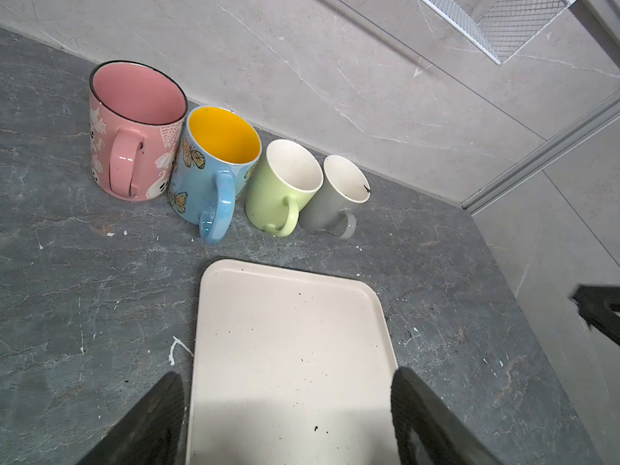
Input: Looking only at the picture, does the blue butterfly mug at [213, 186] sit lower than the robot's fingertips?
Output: No
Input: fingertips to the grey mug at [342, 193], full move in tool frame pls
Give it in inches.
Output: Right: 3.2 inches; down: 2.4 inches; forward: 13.0 inches
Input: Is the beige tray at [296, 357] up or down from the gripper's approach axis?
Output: Down
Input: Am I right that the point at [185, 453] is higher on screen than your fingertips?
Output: No
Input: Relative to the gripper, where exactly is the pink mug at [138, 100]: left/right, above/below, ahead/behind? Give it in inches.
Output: Left: 6.4 inches; up: 2.3 inches; forward: 11.1 inches
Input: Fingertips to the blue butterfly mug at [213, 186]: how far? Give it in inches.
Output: About 9.7 inches
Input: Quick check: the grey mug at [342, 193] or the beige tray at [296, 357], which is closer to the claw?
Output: The beige tray
